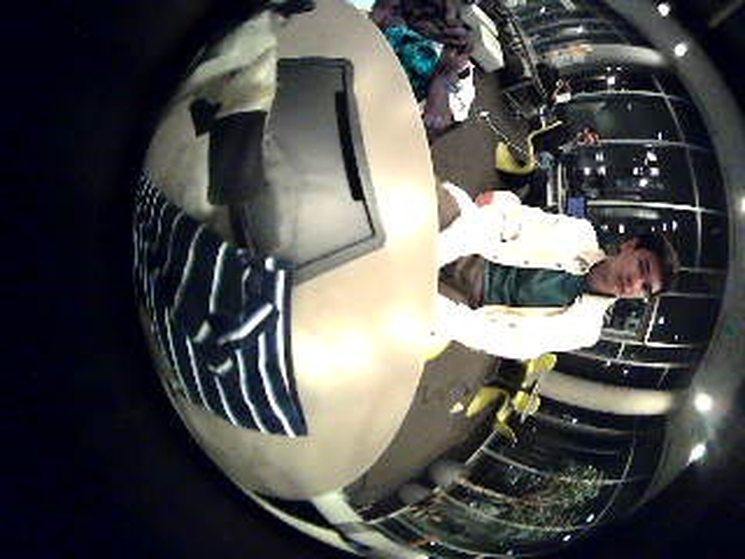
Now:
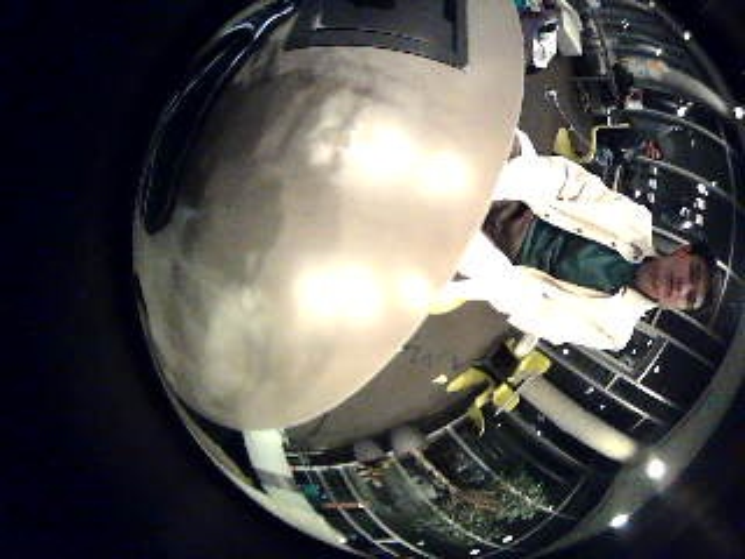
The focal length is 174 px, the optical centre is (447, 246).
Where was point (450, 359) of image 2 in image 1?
[460, 387]
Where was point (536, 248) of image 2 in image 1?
[495, 284]
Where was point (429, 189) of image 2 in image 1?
[391, 332]
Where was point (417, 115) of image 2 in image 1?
[368, 300]
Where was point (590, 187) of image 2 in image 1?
[528, 221]
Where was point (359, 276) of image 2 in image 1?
[370, 388]
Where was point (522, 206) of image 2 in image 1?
[473, 255]
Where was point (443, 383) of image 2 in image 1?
[460, 410]
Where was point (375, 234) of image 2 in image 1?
[371, 368]
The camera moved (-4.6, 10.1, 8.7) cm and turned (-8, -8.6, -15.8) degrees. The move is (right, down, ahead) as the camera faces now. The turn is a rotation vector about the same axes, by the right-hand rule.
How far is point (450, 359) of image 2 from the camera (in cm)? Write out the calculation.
In image 1: (460, 387)
Lens distortion: too large to triangulate
Estimated depth ~ 173.6 cm
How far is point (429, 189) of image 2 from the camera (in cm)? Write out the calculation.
In image 1: (391, 332)
Lens distortion: too large to triangulate
Estimated depth ~ 12.8 cm
